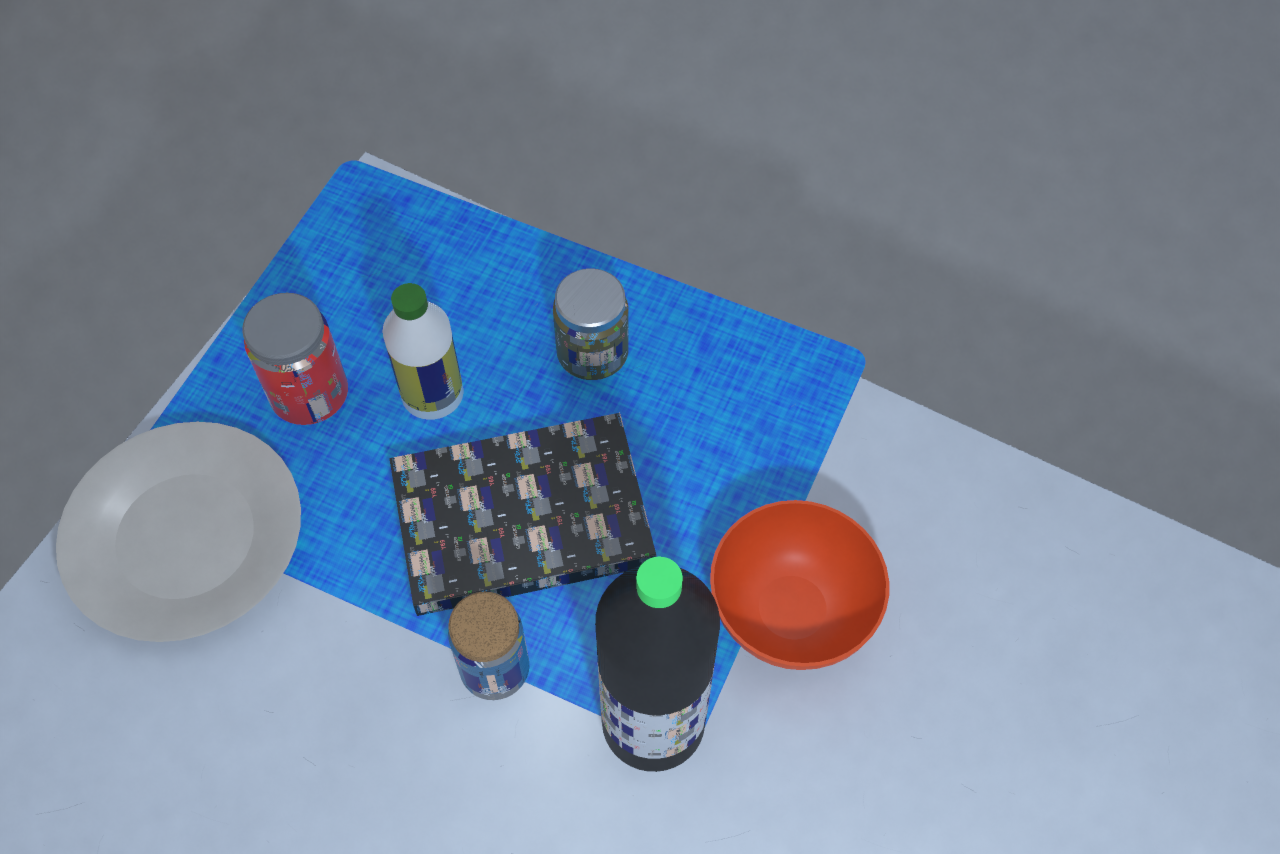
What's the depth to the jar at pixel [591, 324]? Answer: 1.26m
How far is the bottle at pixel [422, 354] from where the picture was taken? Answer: 1.22m
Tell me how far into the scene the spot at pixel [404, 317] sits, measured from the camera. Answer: 1.20m
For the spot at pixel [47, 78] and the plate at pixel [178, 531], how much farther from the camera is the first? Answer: 1.10m
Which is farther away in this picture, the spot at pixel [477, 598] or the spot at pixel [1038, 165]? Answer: the spot at pixel [1038, 165]
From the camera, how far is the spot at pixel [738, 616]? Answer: 1.21m
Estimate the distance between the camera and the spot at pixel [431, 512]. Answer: 1.25m
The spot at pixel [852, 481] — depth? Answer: 1.29m
